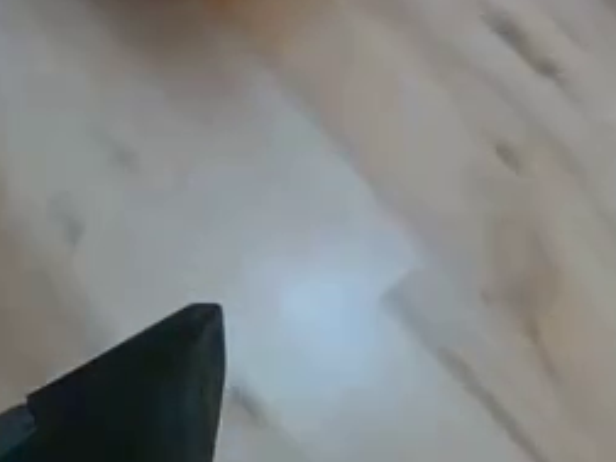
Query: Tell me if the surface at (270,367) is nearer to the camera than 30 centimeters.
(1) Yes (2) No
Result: 1
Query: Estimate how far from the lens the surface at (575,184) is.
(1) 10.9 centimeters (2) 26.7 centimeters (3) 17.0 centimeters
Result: 2
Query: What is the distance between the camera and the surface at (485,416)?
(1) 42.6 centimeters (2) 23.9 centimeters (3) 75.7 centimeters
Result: 2
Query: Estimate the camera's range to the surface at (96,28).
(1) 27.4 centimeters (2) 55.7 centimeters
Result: 1
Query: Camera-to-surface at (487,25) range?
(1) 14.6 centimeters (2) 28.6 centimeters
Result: 2
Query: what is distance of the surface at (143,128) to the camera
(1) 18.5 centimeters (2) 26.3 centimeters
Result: 2
